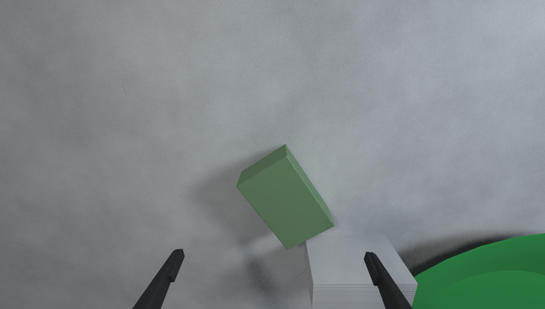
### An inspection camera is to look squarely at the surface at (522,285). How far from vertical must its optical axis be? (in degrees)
0 degrees.

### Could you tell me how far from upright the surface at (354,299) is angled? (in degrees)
90 degrees.

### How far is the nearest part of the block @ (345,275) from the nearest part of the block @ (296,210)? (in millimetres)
14 millimetres.

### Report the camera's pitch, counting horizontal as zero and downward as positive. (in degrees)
70 degrees.

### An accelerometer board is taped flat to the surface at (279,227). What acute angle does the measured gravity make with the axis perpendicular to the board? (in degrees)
0 degrees.

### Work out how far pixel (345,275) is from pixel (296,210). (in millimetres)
51 millimetres.

